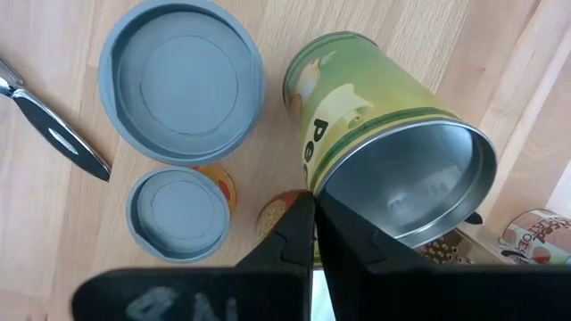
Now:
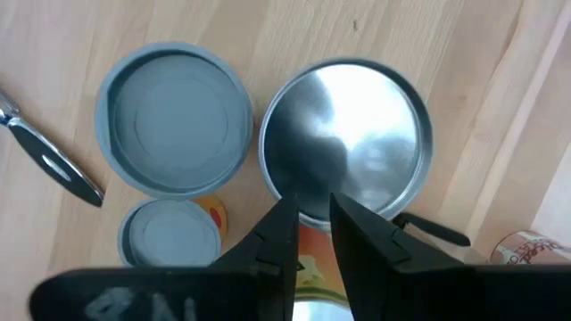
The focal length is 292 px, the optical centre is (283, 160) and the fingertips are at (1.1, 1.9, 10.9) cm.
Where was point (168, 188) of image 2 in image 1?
[175, 153]
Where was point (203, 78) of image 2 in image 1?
[213, 37]
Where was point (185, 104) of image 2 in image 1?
[193, 66]
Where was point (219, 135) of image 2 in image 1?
[228, 99]
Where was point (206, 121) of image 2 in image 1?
[215, 85]
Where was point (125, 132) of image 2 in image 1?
[130, 96]
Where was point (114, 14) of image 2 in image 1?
out of view
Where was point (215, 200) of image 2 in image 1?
[222, 170]
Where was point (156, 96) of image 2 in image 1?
[163, 57]
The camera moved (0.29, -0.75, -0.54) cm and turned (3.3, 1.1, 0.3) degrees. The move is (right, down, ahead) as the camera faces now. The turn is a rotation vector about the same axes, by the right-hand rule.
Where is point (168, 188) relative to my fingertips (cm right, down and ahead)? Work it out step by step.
Match in image 1: (175, 153)
Lens distortion: small
Corrected for the turn = (175, 153) rotated by (-3.3, -1.1, -0.3) degrees = (169, 170)
Shift in y = 170 - 188 = -18 px
Pixels from centre = 170 - 160 = 10 px
Depth = (focal length · move down - pixels from centre · move ahead) / shift = (292 · (-0.75) - 10 · (-0.54)) / (-18) = (-219 - (-5.4)) / (-18) = -213.6 / (-18) = 11.9 cm
Right of the camera = (x - centre x) · depth / focal length = (168 - 283) · 11.9 / 292 = -4.7 cm
Down from the camera = (y - centre y) · depth / focal length = (188 - 160) · 11.9 / 292 = 1.1 cm
Offset = (right, down, depth) - fingertips = (-4.7, 1.1, 11.9) - (1.1, 1.9, 10.9) = (-5.8, -0.8, 1.0) cm
If I closed now, would that point be between the fingertips? no
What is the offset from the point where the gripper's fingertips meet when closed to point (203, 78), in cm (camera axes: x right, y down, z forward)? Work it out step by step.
Match in image 1: (213, 37)
Lens distortion: small
Corrected for the turn = (213, 37) rotated by (-3.3, -1.1, -0.3) degrees = (208, 56)
Shift in y = 56 - 78 = -22 px
Pixels from centre = 56 - 160 = -104 px
Depth = (focal length · move down - pixels from centre · move ahead) / shift = (292 · (-0.75) - (-104) · (-0.54)) / (-22) = (-219 - 56.16) / (-22) = -275.16 / (-22) = 12.5 cm
Right of the camera = (x - centre x) · depth / focal length = (203 - 283) · 12.5 / 292 = -3.4 cm
Down from the camera = (y - centre y) · depth / focal length = (78 - 160) · 12.5 / 292 = -3.5 cm
Offset = (right, down, depth) - fingertips = (-3.4, -3.5, 12.5) - (1.1, 1.9, 10.9) = (-4.5, -5.4, 1.6) cm
If I closed now, would that point be between the fingertips? no
